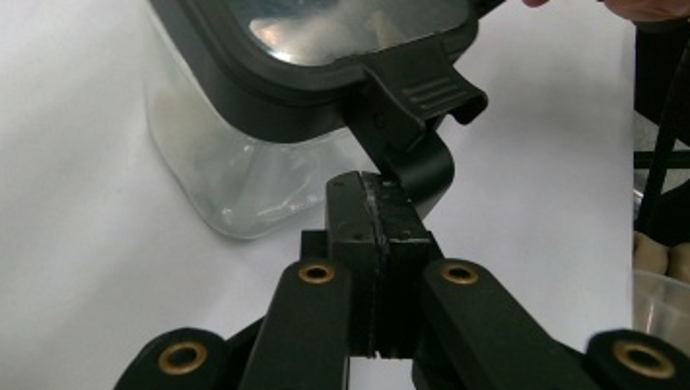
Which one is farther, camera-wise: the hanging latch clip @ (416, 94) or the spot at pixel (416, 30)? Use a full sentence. Between the hanging latch clip @ (416, 94) and the spot at pixel (416, 30), the greater distance from the camera belongs to the spot at pixel (416, 30).
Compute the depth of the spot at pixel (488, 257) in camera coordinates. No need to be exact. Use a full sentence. From where the picture was taken, the spot at pixel (488, 257) is about 192 millimetres away.
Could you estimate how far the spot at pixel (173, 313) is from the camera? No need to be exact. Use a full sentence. From the viewpoint of this photo, the spot at pixel (173, 313) is 135 millimetres away.
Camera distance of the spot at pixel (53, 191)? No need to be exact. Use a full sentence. The camera is separated from the spot at pixel (53, 191) by 139 millimetres.
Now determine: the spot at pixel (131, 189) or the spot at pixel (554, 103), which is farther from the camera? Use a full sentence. When the spot at pixel (131, 189) and the spot at pixel (554, 103) are compared by camera distance, the farther is the spot at pixel (554, 103).
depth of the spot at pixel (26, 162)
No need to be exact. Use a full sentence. The camera sees the spot at pixel (26, 162) at a depth of 140 millimetres.
